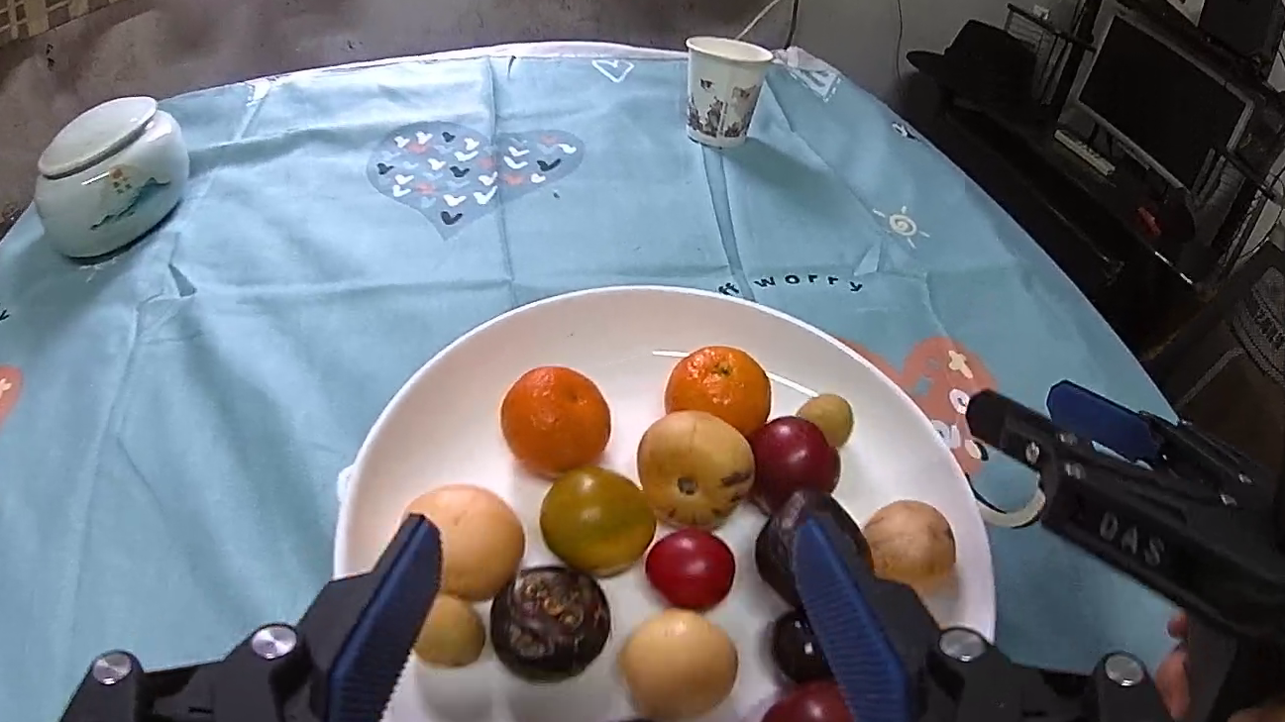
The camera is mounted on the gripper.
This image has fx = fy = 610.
If this photo is mirrored horizontally, which side of the small yellow-green fruit at (825, 416) will the green-yellow tomato at (597, 522) be on, right or left?
right
Suppose a detector swapped the horizontal pixel positions of the small yellow-green fruit at (825, 416) and the green-yellow tomato at (597, 522), with x growing rightward. Would the x-value it gives the green-yellow tomato at (597, 522) be too large or too small?
too large
